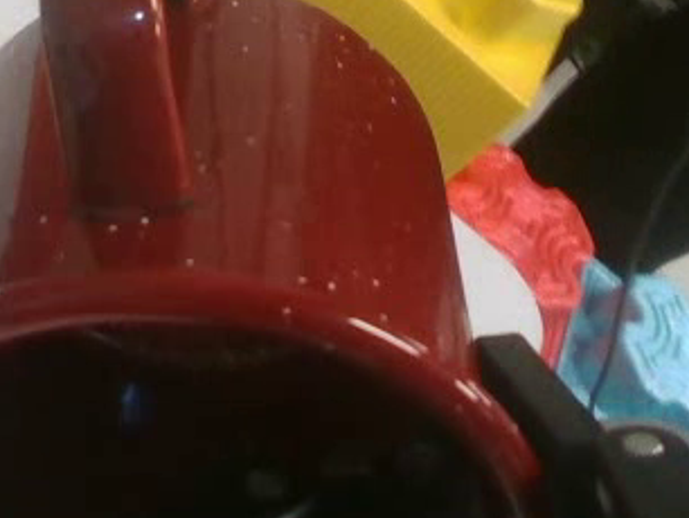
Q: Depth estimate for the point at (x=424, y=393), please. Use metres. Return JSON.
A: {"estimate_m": 0.14}
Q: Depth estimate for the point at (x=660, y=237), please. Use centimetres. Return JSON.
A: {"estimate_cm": 98}
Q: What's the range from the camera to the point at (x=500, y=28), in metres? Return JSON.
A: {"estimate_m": 0.80}
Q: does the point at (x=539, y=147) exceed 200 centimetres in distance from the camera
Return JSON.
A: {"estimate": false}
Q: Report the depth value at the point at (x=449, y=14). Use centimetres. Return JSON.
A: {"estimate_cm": 80}
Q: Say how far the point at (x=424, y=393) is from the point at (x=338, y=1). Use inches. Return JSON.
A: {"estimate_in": 26}
